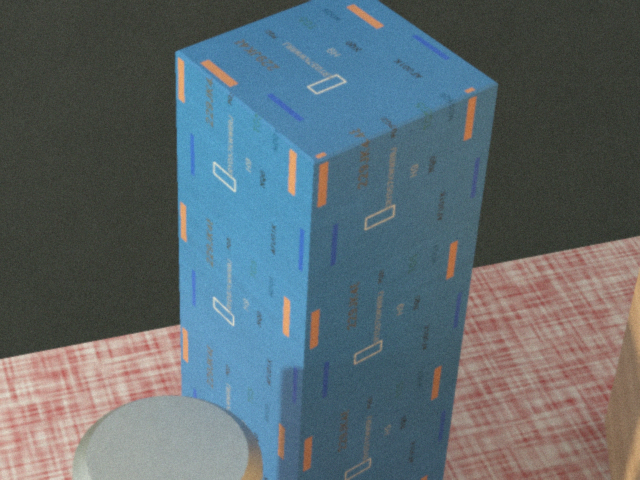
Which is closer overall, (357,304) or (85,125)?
(357,304)

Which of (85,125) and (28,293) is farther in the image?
(28,293)

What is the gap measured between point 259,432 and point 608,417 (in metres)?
0.166

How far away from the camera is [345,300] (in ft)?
1.612

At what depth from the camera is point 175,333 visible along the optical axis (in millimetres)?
673

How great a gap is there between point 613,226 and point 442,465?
68.5 centimetres

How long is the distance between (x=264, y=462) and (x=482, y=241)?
0.679 m

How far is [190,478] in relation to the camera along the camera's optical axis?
43.6 cm

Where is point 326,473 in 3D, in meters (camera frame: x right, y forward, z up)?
(0.002, 0.540, -0.079)

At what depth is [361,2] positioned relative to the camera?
0.511 meters

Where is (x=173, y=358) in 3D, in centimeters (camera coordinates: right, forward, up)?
(-6.1, 66.1, -4.9)

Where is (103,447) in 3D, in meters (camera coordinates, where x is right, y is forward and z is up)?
(-0.060, 0.443, -0.058)

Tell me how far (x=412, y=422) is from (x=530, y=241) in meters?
0.680

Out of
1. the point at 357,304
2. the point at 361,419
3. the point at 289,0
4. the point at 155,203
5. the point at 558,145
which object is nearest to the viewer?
the point at 357,304

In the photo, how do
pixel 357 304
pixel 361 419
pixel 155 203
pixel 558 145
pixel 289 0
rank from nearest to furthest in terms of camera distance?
1. pixel 357 304
2. pixel 361 419
3. pixel 289 0
4. pixel 155 203
5. pixel 558 145

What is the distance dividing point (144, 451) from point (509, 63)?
0.708m

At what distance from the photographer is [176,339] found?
2.199ft

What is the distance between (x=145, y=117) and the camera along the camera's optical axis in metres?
1.031

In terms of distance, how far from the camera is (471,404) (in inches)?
25.53

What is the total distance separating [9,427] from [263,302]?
0.173 meters

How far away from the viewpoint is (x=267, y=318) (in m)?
0.504

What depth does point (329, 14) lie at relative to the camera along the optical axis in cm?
50.5
